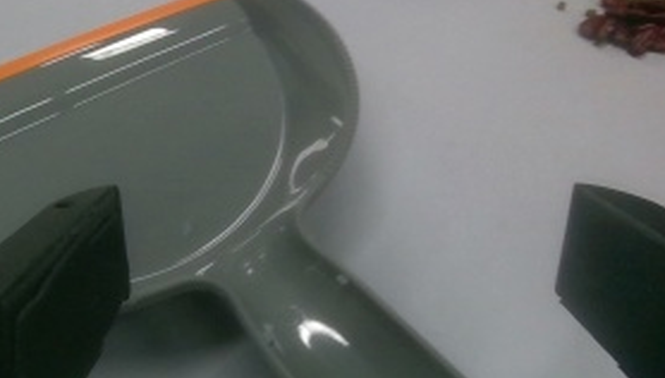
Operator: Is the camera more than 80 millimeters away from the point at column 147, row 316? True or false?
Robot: true
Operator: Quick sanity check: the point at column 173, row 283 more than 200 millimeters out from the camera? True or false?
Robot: false
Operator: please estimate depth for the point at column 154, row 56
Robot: 213 millimeters
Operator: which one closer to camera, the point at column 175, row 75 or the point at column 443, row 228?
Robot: the point at column 443, row 228
